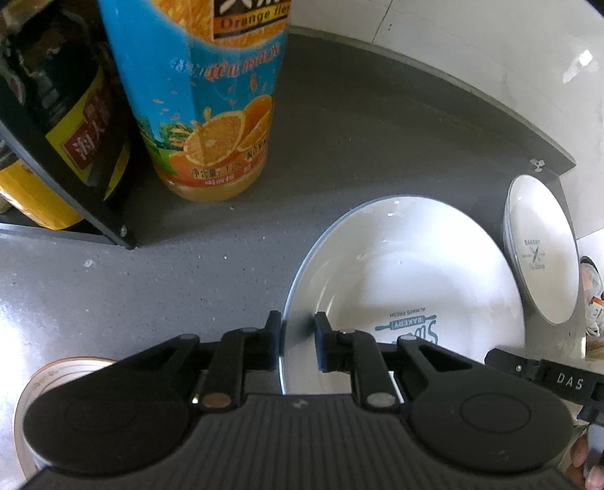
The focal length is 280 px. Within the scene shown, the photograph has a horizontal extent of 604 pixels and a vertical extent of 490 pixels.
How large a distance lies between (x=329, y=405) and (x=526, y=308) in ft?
0.98

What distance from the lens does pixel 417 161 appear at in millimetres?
245

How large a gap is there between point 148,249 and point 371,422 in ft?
0.58

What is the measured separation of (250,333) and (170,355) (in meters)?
0.03

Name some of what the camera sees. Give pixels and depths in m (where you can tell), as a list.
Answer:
- orange juice bottle [211, 106]: 0.099 m
- tin [42, 381]
- dark grey counter [340, 132]: 0.235 m

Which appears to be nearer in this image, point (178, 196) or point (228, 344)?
point (228, 344)

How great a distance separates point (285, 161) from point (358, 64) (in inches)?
5.39

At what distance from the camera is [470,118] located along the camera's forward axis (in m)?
0.27

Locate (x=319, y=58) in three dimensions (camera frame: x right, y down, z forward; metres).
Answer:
(0.020, -0.190, 0.230)

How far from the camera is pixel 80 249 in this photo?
16.4 centimetres

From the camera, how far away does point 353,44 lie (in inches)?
8.39

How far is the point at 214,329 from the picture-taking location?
0.564ft

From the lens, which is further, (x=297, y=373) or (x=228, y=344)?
(x=297, y=373)

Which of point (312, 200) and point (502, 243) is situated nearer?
point (312, 200)

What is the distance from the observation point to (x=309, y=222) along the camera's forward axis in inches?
8.07

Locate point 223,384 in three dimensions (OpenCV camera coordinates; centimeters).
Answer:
(-2.0, 3.4, 6.5)

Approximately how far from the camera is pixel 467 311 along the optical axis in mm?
190

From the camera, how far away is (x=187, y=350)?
8.1 cm
